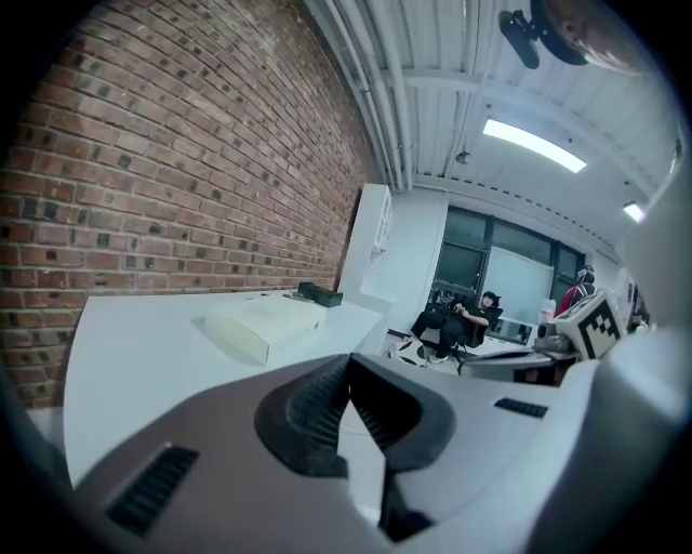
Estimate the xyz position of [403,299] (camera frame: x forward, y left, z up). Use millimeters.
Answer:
(2686, -966, -397)

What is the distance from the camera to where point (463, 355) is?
81.87 inches

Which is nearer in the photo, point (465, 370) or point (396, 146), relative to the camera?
point (465, 370)

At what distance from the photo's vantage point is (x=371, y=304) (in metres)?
1.539

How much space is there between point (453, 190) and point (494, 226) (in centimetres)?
108.8

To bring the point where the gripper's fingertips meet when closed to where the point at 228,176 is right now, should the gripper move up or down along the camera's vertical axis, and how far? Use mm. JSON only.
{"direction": "up", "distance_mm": 457}

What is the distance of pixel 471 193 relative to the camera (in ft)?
7.191

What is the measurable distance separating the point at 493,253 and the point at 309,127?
10.919 feet

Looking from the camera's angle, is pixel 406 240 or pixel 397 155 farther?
pixel 406 240

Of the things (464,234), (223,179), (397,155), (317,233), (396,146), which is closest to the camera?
(223,179)

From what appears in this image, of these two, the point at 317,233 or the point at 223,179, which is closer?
the point at 223,179

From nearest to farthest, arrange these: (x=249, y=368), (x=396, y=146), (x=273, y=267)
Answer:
1. (x=249, y=368)
2. (x=273, y=267)
3. (x=396, y=146)

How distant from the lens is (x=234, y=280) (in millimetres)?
683

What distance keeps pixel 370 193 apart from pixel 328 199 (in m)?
0.619

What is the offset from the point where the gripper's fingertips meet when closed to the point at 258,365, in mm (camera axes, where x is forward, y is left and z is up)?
(185, 194, -135)

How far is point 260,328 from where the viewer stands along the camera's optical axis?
1.061 ft

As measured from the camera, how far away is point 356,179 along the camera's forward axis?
156.8 centimetres

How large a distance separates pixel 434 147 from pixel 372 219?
1.570 metres

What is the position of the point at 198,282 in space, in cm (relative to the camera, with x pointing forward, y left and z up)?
(52.2, 59.9, -2.8)

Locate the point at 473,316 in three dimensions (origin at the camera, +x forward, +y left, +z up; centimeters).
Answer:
(189.5, -173.7, -56.1)

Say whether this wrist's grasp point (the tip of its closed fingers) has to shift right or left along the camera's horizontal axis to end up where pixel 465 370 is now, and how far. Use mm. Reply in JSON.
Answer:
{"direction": "right", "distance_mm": 126}

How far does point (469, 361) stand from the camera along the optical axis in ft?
0.476

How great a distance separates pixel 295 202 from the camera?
924mm

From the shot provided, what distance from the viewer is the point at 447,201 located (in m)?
2.467

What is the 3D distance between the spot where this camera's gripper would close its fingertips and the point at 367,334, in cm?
57.5

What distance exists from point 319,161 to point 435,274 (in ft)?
8.634

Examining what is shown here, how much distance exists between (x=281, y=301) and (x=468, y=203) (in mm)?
3355
